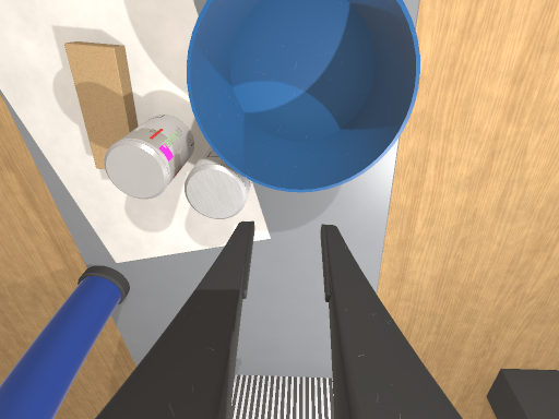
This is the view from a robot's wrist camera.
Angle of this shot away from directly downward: 32 degrees
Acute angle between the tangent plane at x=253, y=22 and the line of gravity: 90 degrees
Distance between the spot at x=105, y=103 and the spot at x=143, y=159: 12 cm
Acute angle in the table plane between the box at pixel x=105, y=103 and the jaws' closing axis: 87 degrees
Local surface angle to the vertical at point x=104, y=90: 90 degrees
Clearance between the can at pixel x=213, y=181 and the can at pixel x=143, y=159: 2 cm
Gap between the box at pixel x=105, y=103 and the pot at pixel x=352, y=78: 12 cm
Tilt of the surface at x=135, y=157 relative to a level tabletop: 0 degrees
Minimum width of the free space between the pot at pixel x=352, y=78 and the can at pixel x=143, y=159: 6 cm
